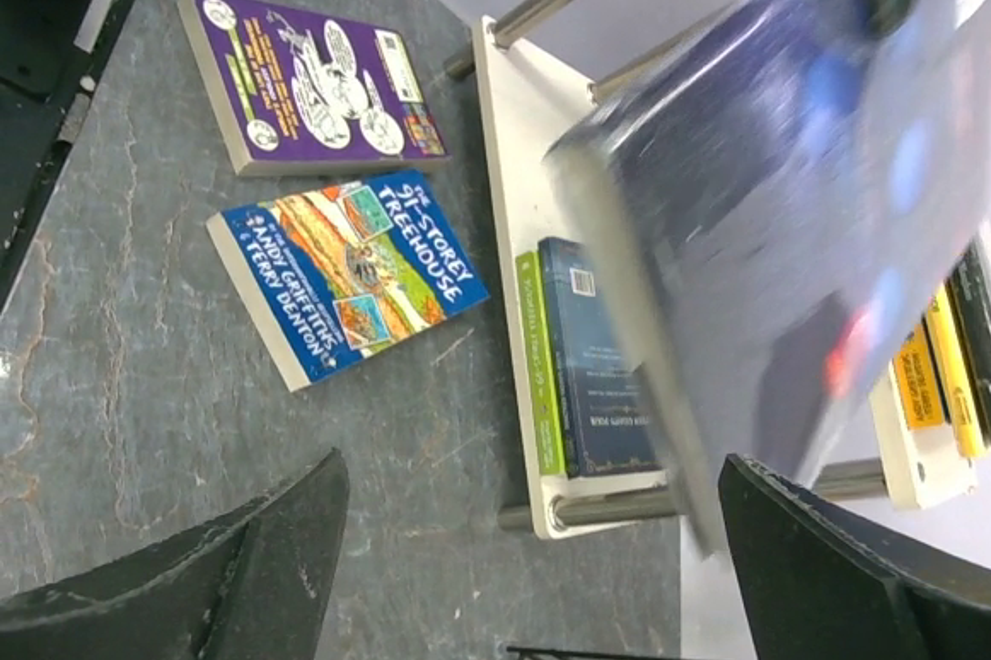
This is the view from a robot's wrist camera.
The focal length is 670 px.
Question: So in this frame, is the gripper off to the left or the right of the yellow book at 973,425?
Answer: left

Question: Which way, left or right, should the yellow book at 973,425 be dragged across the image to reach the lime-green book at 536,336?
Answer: left

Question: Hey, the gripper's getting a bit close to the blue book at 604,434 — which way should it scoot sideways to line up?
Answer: right

